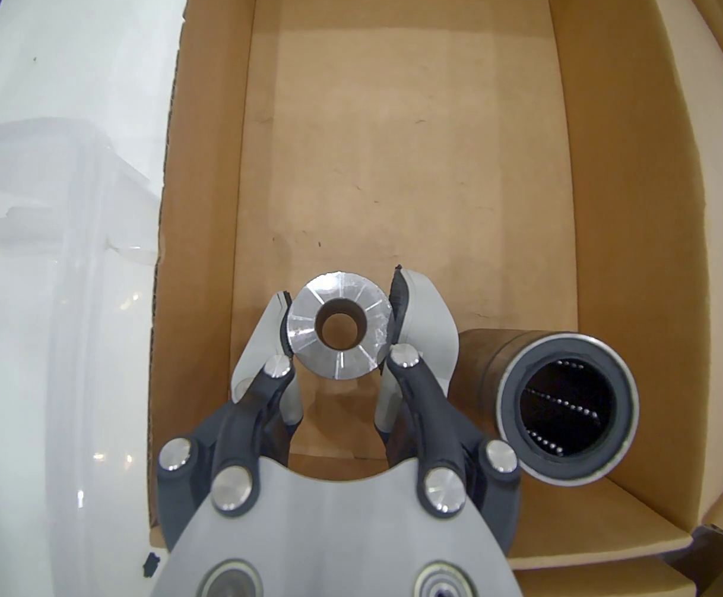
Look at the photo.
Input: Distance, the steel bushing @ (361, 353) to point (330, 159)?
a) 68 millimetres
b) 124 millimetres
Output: b
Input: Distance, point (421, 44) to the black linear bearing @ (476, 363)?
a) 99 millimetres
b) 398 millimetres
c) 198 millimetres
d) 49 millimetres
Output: c
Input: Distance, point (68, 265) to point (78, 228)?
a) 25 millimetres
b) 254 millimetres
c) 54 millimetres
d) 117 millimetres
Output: a
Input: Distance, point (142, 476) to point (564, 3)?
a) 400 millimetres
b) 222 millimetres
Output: a
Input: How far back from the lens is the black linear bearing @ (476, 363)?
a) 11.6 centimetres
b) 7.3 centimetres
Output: a
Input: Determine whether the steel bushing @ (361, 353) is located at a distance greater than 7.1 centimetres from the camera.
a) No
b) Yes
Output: b
